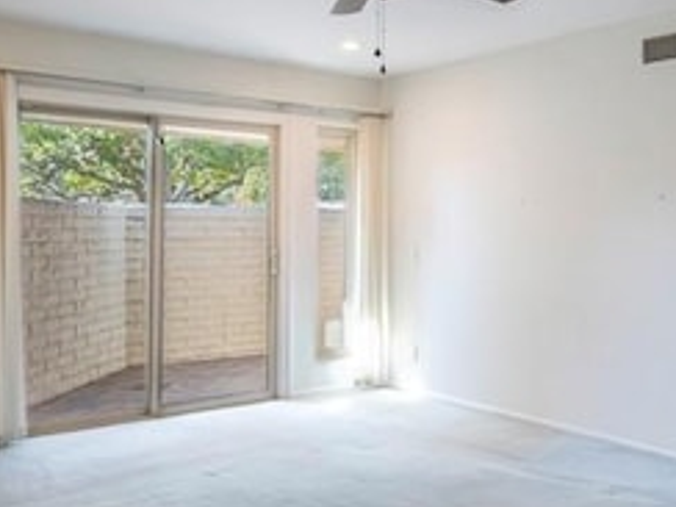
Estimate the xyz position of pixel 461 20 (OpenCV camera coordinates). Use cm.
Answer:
(80, -147, 472)

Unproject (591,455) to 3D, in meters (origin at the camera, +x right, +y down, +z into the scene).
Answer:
(1.54, 1.21, 4.47)

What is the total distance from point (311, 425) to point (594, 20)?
327 cm

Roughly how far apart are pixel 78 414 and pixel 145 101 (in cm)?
222

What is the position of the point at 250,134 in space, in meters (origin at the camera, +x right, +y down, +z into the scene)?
(-0.64, -0.95, 6.14)

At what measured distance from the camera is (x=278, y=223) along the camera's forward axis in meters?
6.25

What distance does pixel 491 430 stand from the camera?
511 centimetres

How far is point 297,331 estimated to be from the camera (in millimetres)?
6281

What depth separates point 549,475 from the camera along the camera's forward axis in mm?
4150

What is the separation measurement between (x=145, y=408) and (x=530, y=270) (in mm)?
2913

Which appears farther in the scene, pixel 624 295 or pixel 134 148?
pixel 134 148

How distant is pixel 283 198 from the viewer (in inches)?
246

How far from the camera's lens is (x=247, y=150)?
6.22 m

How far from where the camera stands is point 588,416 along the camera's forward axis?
489 centimetres

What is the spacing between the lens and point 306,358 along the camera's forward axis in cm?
633

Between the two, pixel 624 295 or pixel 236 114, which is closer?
pixel 624 295

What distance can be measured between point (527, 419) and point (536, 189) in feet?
5.30

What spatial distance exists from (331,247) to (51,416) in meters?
2.47

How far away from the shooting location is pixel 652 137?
4.44 m

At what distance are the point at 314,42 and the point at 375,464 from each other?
9.41 ft
